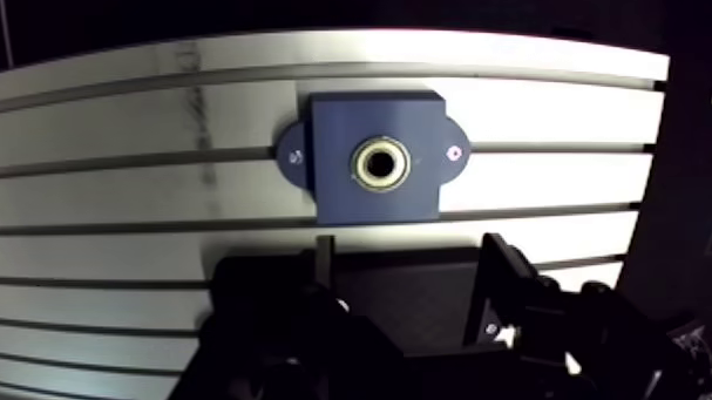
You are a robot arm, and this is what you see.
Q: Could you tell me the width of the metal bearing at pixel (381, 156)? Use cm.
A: 3.3 cm.
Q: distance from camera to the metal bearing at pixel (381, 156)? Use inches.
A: 10.0 in.
